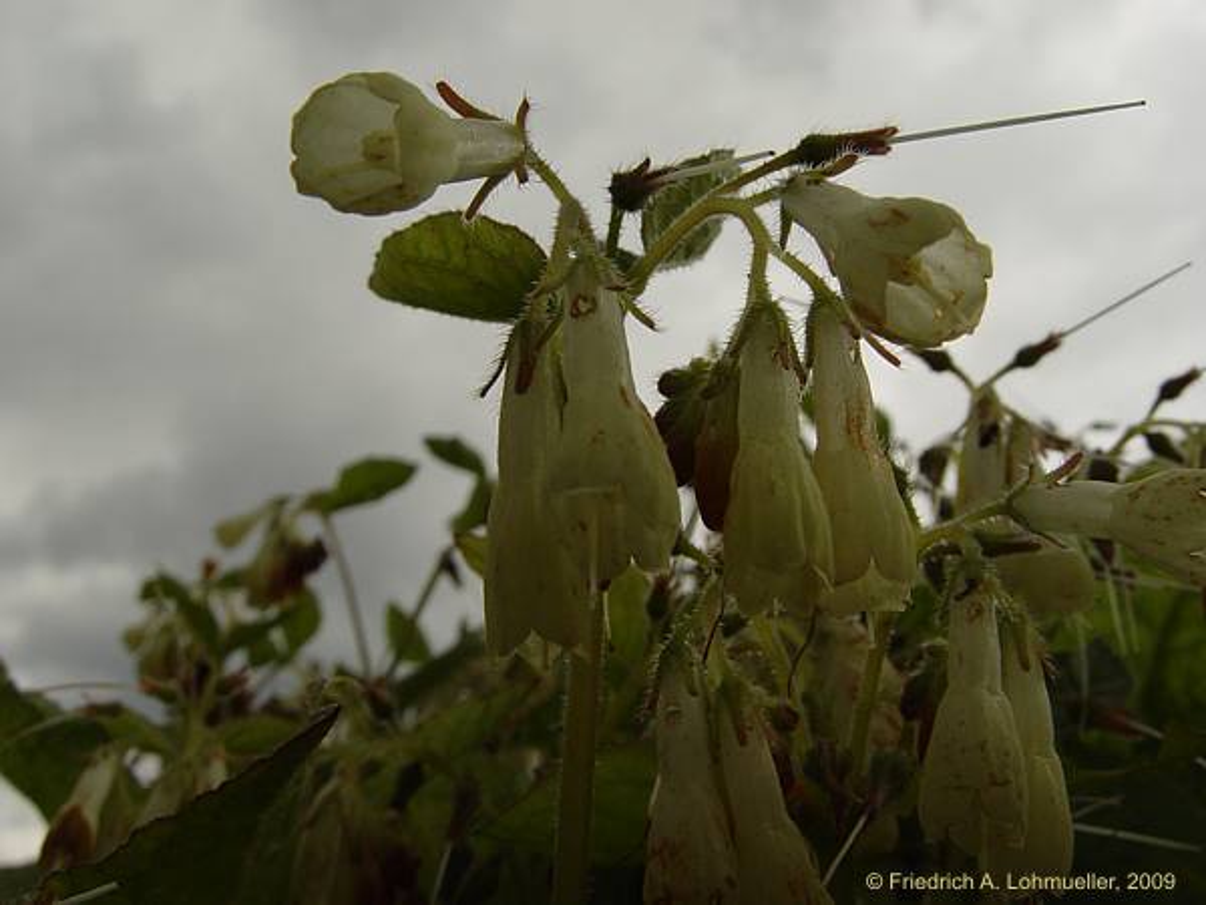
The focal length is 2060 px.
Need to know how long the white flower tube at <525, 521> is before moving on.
about 1.4 cm
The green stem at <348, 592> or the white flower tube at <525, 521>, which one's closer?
the white flower tube
